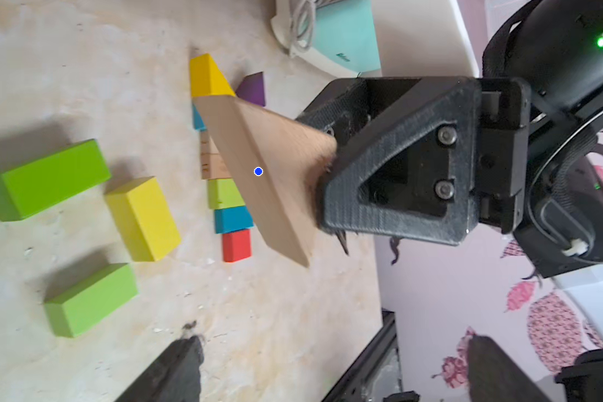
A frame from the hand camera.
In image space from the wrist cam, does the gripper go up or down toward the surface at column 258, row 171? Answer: up
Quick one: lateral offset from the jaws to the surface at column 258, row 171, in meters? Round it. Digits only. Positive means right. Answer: -0.02
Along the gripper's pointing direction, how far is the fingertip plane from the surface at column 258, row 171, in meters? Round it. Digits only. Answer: 0.03
